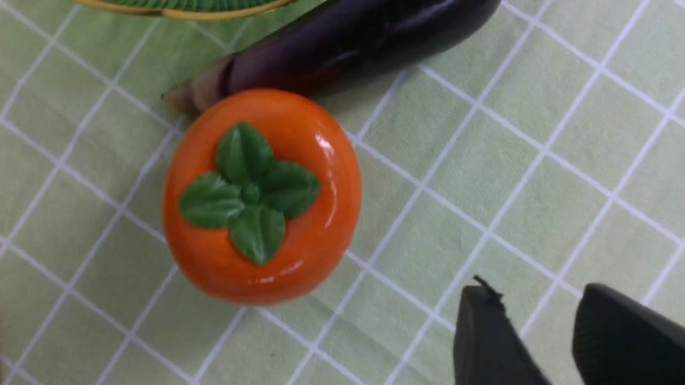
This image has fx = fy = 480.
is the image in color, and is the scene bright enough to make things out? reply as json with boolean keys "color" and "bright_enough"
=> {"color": true, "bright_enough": true}
What's the distance between the point at x=126, y=183 and the persimmon at pixel x=261, y=195? Roughly is fine.
=> 4 inches.
Relative to the camera, is the persimmon at pixel x=261, y=195 farther off than the point at x=381, y=152? (Y/N)
=> N.
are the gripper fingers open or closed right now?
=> open
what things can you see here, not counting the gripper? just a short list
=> persimmon, eggplant, green dish edge, checked cloth
Quick one: depth of the point at x=626, y=61? Roughly is fine.
=> 10 inches.
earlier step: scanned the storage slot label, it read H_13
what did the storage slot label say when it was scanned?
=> the storage slot label read H_13.
Estimate the distance from the camera to the point at x=126, y=183. Roughly is fine.
=> 10 inches.
